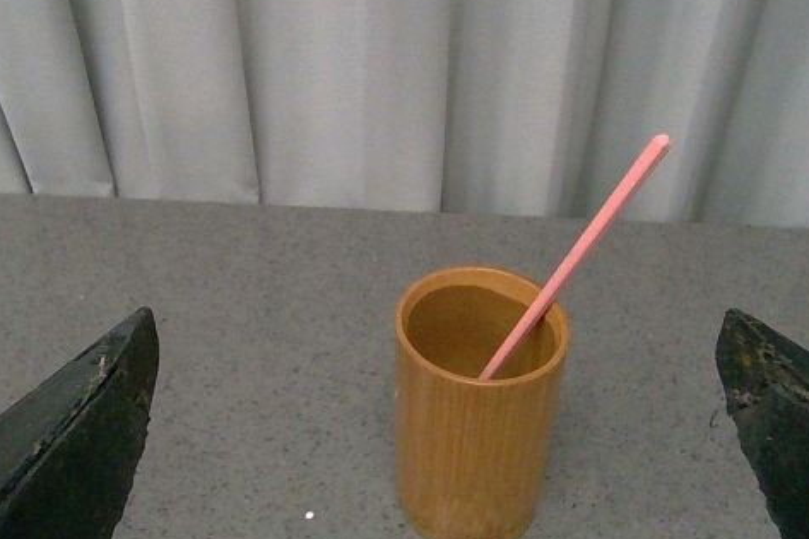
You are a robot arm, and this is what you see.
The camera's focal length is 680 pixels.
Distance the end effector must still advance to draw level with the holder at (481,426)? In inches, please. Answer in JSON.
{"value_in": 5.2}

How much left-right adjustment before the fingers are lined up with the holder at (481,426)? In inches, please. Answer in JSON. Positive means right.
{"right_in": 1.7}

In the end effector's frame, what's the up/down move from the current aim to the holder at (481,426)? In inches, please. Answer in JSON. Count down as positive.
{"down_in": 7.2}

